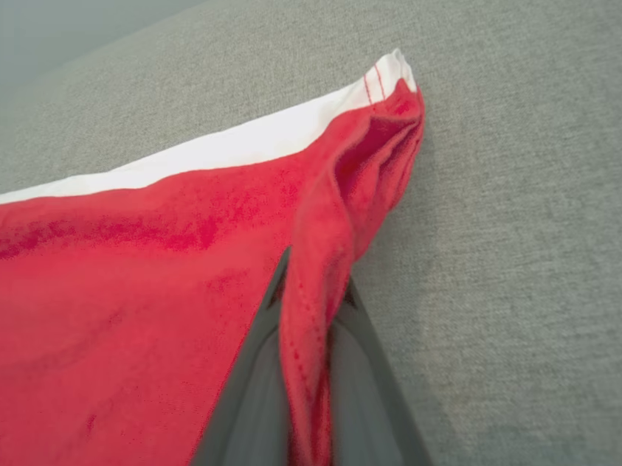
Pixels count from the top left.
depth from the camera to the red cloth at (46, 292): 15.8 centimetres
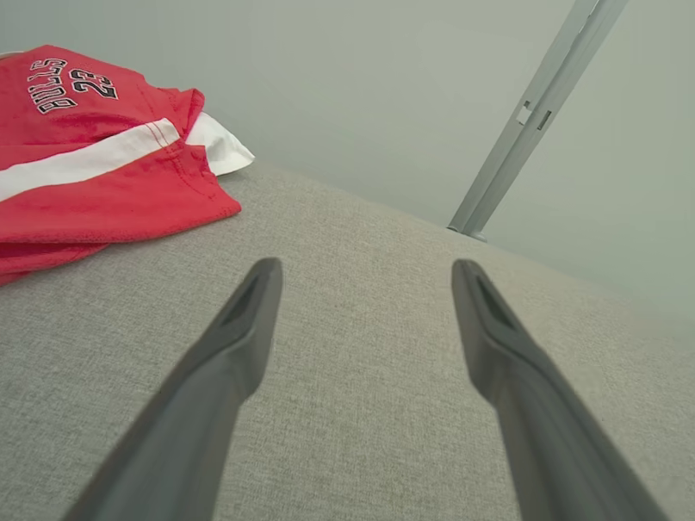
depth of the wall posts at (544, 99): 64.1 centimetres
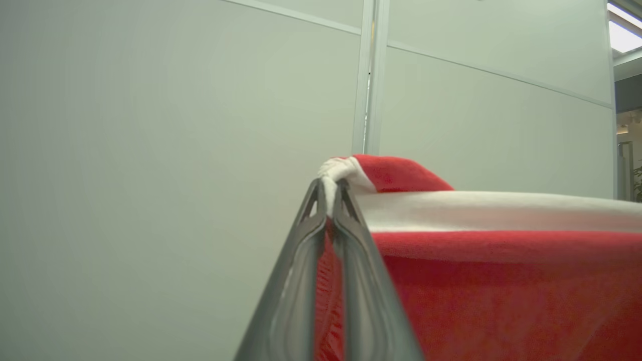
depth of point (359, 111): 59.3 centimetres
